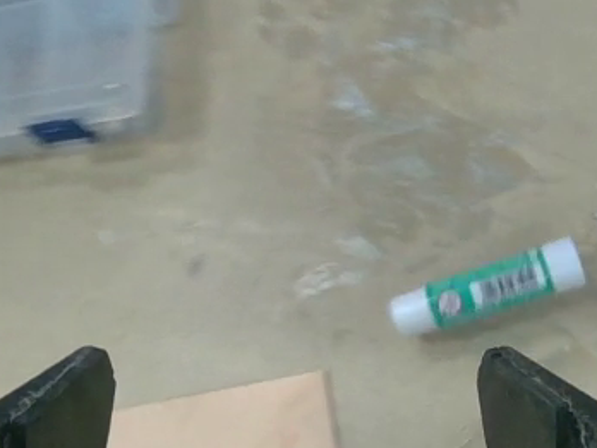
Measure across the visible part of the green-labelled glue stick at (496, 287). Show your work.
Real size ~ 7.8 cm
Endpoints: (392, 320), (580, 261)
Size in the image = sqrt((580 - 392)**2 + (320 - 261)**2) = 197 px
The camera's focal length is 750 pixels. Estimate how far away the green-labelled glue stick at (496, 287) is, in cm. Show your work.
Depth = focal length * real size / size in the image = 750 * 7.8 / 197 = 29.7 cm
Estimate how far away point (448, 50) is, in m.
0.351
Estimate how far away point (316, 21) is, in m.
0.373
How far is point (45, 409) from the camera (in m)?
0.110
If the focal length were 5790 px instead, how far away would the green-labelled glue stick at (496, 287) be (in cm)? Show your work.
Depth = focal length * real size / size in the image = 5790 * 7.8 / 197 = 229.2 cm
